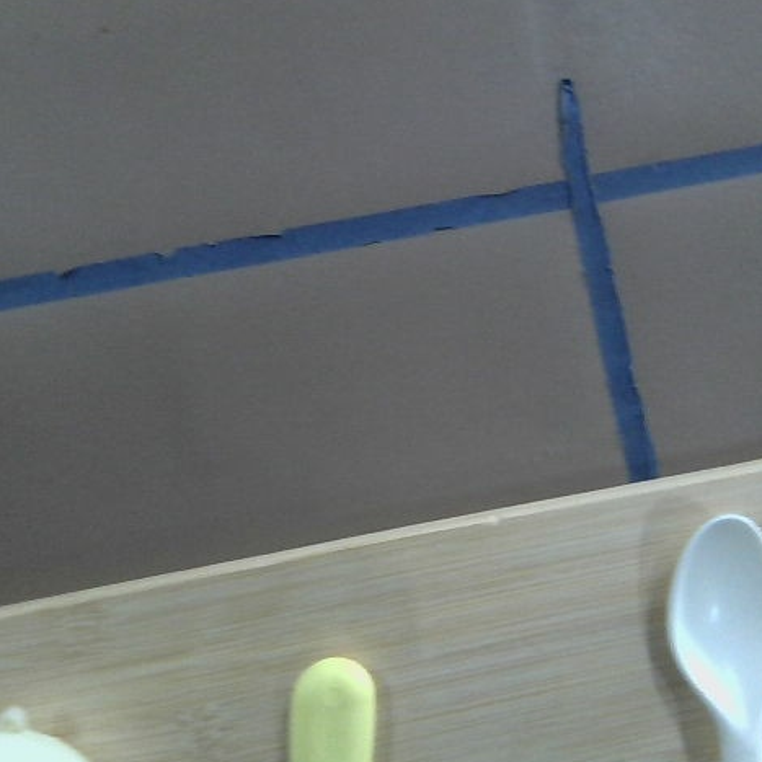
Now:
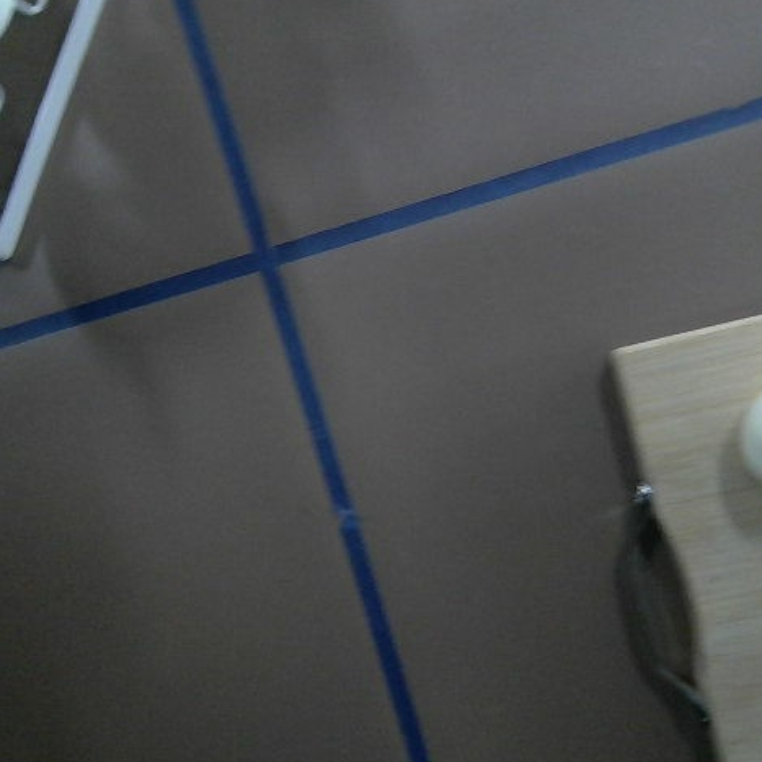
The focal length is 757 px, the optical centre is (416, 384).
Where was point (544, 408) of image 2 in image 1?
out of view
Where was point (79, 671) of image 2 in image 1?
out of view
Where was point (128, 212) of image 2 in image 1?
out of view
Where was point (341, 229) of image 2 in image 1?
out of view
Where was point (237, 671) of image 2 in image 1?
out of view
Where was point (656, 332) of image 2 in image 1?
out of view
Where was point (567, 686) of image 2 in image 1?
out of view
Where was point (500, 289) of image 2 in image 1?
out of view
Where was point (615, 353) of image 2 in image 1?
out of view
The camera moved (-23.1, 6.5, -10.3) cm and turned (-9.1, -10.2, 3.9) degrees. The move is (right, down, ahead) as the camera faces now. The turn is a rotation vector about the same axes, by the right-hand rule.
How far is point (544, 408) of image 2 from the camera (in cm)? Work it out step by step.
Match in image 1: out of view, so can't triangulate
Depth ≈ 36.6 cm
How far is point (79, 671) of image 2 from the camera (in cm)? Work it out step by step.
Match in image 1: out of view, so can't triangulate
Depth ≈ 39.8 cm
